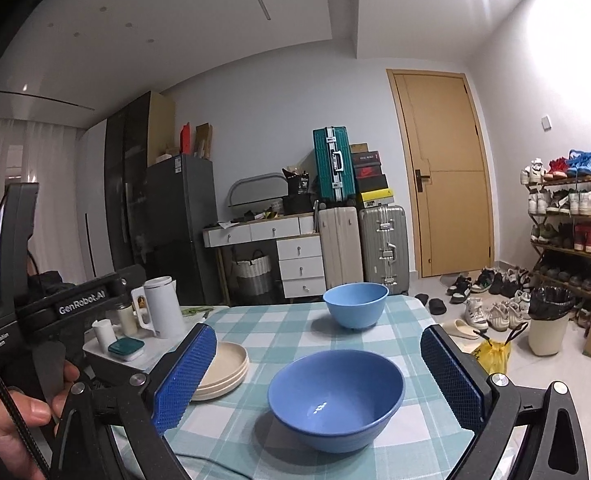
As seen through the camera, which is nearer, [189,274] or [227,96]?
[189,274]

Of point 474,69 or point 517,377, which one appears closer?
point 517,377

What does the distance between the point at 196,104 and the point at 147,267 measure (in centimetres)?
192.5

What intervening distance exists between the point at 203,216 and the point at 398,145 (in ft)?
6.578

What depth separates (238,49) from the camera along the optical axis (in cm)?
214.5

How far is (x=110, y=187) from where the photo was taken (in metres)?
2.352

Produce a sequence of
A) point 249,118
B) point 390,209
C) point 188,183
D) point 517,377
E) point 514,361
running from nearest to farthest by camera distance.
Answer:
1. point 517,377
2. point 514,361
3. point 390,209
4. point 188,183
5. point 249,118

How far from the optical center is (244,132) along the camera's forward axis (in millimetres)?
2456

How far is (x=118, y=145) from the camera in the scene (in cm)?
230.4

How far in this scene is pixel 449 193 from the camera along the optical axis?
84.18 inches

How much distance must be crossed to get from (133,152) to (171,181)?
32.15 inches

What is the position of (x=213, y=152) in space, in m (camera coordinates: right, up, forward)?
(-0.905, 0.951, 2.541)

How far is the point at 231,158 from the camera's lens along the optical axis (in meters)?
2.507

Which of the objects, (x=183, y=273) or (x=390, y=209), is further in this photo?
(x=183, y=273)

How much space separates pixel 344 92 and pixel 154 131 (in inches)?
81.75

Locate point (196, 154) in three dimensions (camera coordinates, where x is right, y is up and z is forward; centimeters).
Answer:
(-108.1, 93.4, 249.4)

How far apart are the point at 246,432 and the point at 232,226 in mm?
1881

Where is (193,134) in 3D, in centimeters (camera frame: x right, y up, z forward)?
(-119.1, 121.3, 256.4)

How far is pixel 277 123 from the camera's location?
238.6 cm

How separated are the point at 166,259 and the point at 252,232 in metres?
0.915

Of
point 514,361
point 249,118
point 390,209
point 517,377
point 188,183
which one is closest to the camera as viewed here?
point 517,377

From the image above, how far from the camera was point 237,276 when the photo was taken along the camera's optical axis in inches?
82.36

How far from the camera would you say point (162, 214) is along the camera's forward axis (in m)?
2.136
